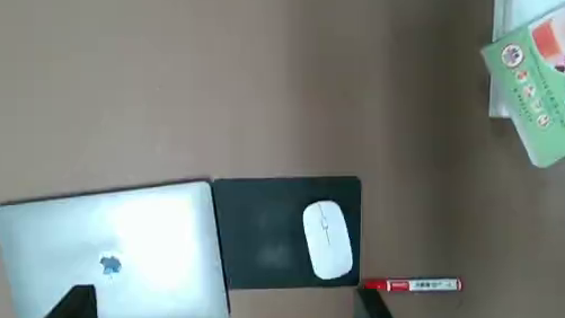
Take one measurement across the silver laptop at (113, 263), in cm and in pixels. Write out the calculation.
Actual size ≈ 30.3 cm
Opposite edges: (8, 277), (219, 251)
Size in pixels = √((219 − 8)² + (277 − 251)²) = 213 px
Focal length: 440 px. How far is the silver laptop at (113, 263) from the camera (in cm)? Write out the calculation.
Distance = focal length × actual size ÷ size in pixels = 440 × 30.3 ÷ 213 = 62.6 cm
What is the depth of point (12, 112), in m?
0.594
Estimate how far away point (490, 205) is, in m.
0.626
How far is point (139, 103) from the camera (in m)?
0.596
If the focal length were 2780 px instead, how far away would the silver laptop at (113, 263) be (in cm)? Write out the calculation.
Distance = focal length × actual size ÷ size in pixels = 2780 × 30.3 ÷ 213 = 395.5 cm
